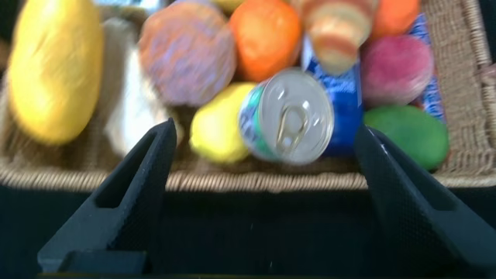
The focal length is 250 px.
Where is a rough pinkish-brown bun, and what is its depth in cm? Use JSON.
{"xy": [187, 41], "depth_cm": 16.5}
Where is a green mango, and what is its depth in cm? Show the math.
Position in the image: (414, 130)
Endpoints: (382, 107), (447, 155)
Size in the image = √((447 - 382)² + (155 - 107)²) = 81 px
Physical size ≈ 6.6 cm
Distance from the camera = focal length · physical size / size in the image = 250 · 6.6 / 81 = 20.4 cm
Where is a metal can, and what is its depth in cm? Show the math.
Position in the image: (287, 113)
Endpoints: (265, 81), (309, 162)
Size in the image = √((309 - 265)² + (162 - 81)²) = 92 px
Physical size ≈ 6.0 cm
Distance from the camera = focal length · physical size / size in the image = 250 · 6.0 / 92 = 16.3 cm
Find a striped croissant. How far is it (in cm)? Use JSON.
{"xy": [338, 19], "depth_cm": 17.9}
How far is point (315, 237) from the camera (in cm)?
24.5
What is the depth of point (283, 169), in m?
0.238
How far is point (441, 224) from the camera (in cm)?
7.4
